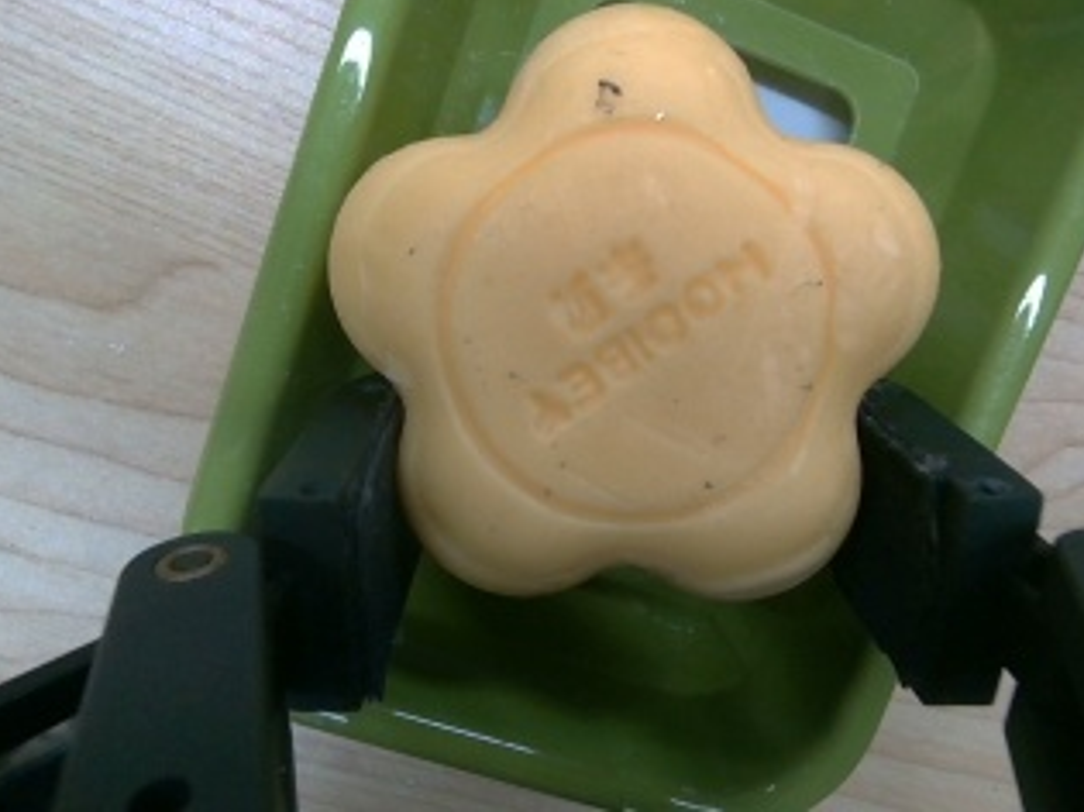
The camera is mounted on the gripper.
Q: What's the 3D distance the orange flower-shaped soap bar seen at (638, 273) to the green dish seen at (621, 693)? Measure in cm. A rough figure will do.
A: 7 cm
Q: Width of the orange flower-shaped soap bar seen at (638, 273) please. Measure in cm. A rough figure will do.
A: 6 cm
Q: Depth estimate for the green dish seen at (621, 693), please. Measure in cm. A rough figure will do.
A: 11 cm
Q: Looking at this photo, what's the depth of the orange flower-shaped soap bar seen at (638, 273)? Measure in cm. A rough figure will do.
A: 7 cm
